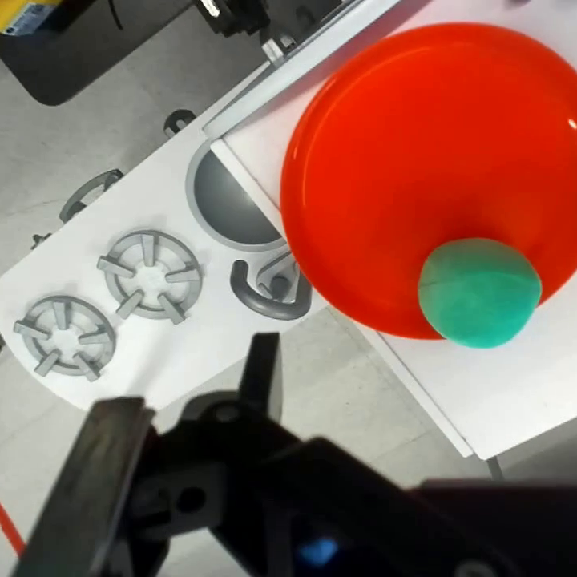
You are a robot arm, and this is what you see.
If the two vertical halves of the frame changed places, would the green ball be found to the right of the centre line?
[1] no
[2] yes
[1]

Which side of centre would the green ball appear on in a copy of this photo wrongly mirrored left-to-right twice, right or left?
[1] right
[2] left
[1]

